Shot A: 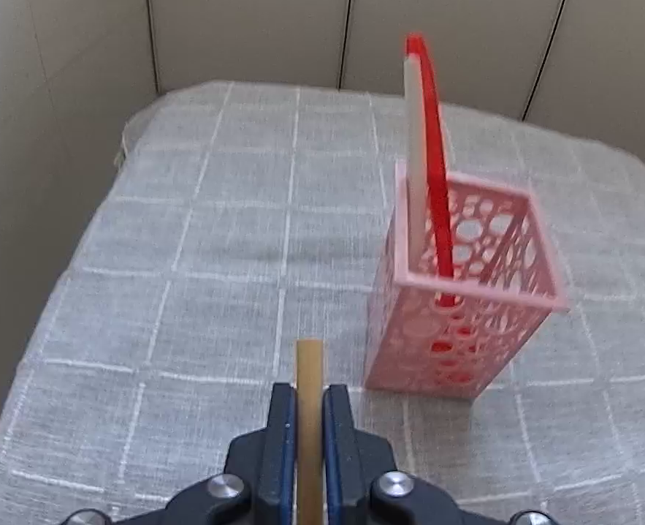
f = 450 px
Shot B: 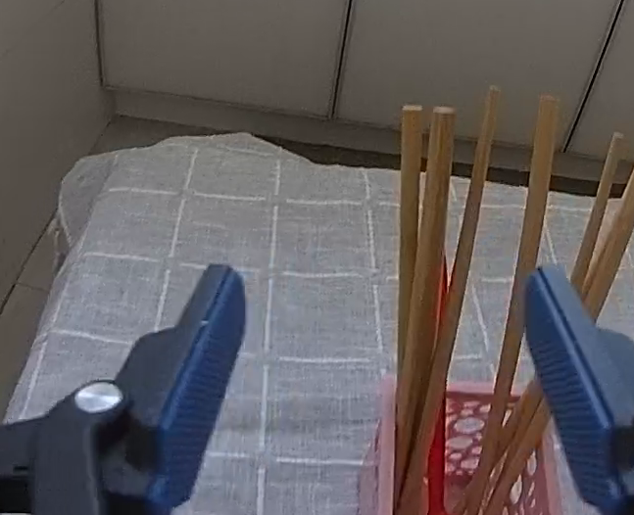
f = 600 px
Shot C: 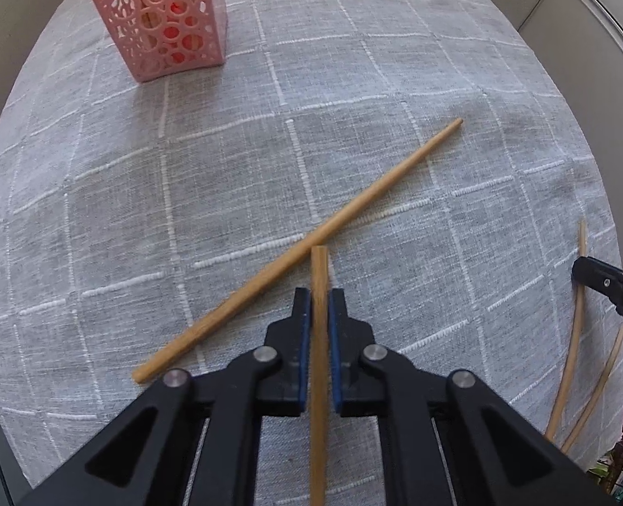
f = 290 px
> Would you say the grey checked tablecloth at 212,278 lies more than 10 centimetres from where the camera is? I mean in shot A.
Yes.
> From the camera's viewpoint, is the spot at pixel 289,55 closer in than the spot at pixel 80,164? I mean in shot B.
No.
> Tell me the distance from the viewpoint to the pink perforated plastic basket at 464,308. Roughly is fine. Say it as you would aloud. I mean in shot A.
Seventeen centimetres.
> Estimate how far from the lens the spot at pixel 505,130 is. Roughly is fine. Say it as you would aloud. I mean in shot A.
Forty-two centimetres.
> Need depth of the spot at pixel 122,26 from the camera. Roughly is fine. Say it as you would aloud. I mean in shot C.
Ten centimetres.
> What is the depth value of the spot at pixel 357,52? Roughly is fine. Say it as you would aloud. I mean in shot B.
Eighty-four centimetres.
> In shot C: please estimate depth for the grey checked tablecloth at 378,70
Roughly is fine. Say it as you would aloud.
Sixteen centimetres.
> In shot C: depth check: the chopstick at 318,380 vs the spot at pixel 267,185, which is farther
The spot at pixel 267,185.
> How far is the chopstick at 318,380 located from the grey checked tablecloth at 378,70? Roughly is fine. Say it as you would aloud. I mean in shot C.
Eighteen centimetres.
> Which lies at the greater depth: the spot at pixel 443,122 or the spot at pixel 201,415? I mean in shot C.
The spot at pixel 443,122.
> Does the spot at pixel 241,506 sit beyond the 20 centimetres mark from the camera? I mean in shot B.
Yes.
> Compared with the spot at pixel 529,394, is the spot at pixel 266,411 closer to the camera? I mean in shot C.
Yes.
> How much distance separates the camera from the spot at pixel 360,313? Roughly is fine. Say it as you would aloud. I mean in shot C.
Thirteen centimetres.
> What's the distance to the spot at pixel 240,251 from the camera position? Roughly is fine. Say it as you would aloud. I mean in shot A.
Twenty-nine centimetres.
